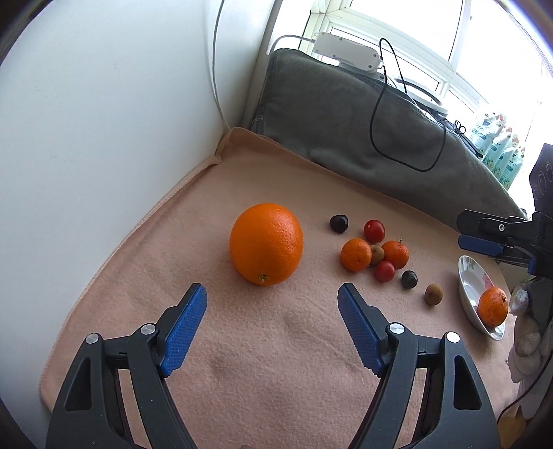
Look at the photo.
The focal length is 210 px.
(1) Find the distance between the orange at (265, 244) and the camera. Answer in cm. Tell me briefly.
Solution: Along the camera's viewing axis, the orange at (265, 244) is 16.0 cm out.
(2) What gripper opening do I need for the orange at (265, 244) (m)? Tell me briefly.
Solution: A grasp on the orange at (265, 244) requires a jaw opening of about 0.060 m.
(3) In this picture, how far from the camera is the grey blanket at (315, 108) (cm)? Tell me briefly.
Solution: Seen from the camera, the grey blanket at (315, 108) lies at a depth of 31.7 cm.
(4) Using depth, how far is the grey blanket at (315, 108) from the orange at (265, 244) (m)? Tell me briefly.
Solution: The distance separating the grey blanket at (315, 108) and the orange at (265, 244) is roughly 0.280 m.
